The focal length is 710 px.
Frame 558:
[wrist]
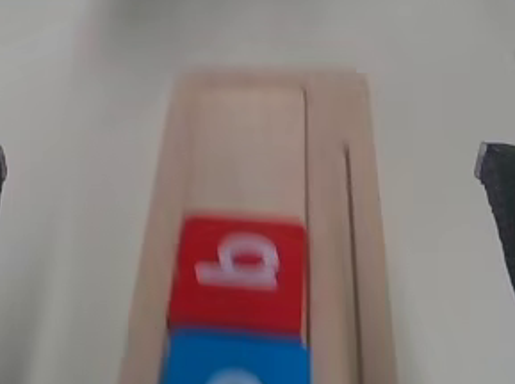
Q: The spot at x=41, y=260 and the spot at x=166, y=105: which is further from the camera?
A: the spot at x=166, y=105
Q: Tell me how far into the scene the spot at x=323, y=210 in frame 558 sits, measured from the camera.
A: roughly 18.6cm
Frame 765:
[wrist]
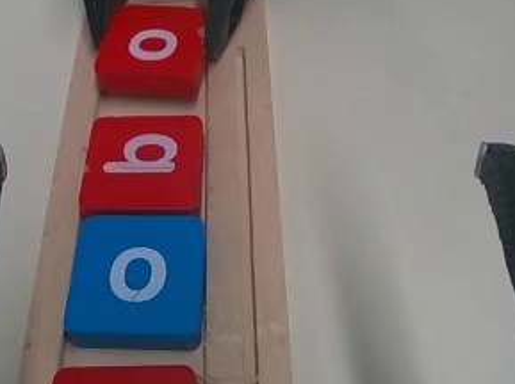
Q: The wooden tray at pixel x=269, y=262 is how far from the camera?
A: roughly 17.2cm
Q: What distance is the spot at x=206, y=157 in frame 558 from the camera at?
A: roughly 19.9cm
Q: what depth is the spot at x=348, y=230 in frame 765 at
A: roughly 18.3cm
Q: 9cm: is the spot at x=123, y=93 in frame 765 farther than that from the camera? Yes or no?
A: yes
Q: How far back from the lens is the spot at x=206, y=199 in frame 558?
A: roughly 19.0cm
